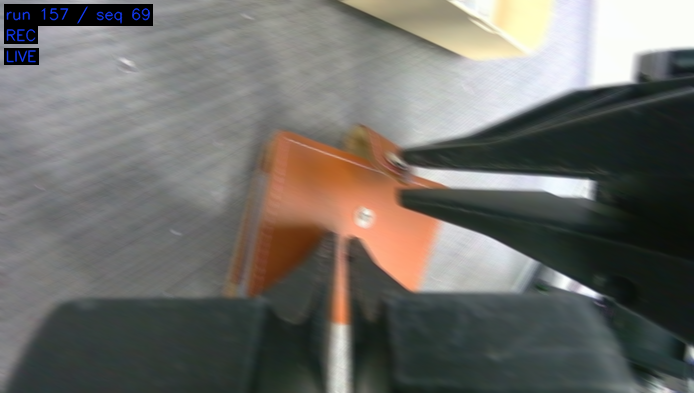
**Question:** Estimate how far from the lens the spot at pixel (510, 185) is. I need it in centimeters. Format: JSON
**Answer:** {"answer_cm": 32.6}

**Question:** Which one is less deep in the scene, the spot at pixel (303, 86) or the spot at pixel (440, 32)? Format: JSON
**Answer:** {"answer": "spot at pixel (303, 86)"}

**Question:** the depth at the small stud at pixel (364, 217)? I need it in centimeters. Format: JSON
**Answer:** {"answer_cm": 16.1}

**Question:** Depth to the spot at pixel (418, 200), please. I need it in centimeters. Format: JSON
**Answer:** {"answer_cm": 14.1}

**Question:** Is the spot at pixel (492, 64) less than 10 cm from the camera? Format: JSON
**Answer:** {"answer": false}

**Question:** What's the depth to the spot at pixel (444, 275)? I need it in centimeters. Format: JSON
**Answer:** {"answer_cm": 26.7}

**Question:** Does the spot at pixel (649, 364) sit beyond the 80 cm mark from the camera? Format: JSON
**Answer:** {"answer": false}

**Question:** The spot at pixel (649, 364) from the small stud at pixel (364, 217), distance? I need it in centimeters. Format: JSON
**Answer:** {"answer_cm": 33.6}

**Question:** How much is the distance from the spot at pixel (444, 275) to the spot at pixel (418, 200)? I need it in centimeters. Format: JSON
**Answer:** {"answer_cm": 14.5}

